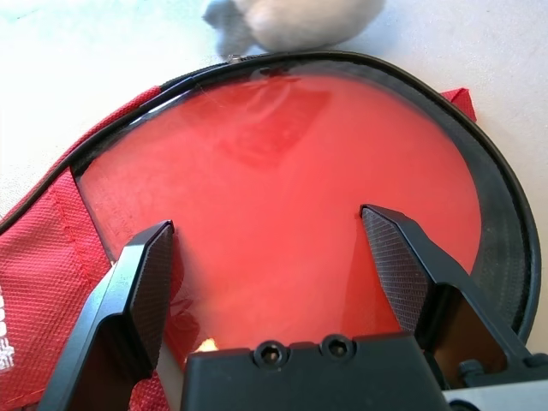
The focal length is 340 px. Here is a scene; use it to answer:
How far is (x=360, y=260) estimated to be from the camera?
126 mm

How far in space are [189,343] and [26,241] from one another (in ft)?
0.249

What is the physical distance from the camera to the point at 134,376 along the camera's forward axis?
0.282 ft

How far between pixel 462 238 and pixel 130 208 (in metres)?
0.132

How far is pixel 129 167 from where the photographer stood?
144mm

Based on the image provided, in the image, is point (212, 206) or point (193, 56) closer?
point (212, 206)

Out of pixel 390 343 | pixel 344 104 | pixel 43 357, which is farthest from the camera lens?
pixel 344 104

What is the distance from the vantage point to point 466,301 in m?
0.075

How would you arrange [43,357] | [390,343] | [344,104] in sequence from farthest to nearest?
[344,104]
[43,357]
[390,343]

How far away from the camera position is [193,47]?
0.195m

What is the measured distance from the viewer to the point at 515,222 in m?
0.132

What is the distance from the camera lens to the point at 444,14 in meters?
0.204

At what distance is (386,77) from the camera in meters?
0.163

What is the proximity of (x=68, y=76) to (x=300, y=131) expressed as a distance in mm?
135

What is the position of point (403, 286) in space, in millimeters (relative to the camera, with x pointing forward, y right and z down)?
(97, 39, 24)

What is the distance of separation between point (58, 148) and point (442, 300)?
0.172m

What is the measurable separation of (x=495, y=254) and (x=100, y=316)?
13.5 centimetres

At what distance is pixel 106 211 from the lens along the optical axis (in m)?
0.136

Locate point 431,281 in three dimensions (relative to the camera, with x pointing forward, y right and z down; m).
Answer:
(0.081, 0.039, 0.019)

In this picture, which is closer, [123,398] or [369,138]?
[123,398]

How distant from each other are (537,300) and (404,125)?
8.5cm

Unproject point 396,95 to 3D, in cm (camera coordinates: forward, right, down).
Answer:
(15.8, 6.0, -5.2)
